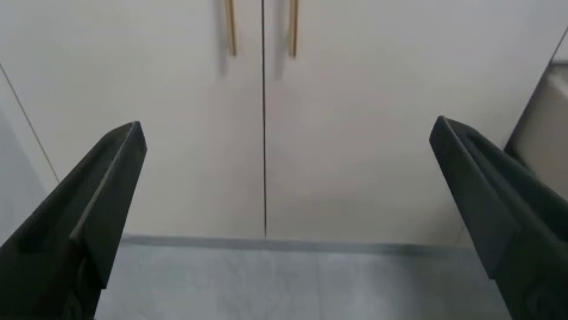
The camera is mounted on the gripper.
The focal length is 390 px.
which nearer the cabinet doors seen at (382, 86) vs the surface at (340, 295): cabinet doors seen at (382, 86)
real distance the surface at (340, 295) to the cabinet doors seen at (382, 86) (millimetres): 507
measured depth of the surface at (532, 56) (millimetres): 542
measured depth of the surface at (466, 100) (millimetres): 591
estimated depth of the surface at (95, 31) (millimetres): 496
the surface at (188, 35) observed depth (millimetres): 505
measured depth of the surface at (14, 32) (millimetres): 492
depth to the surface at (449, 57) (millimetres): 541
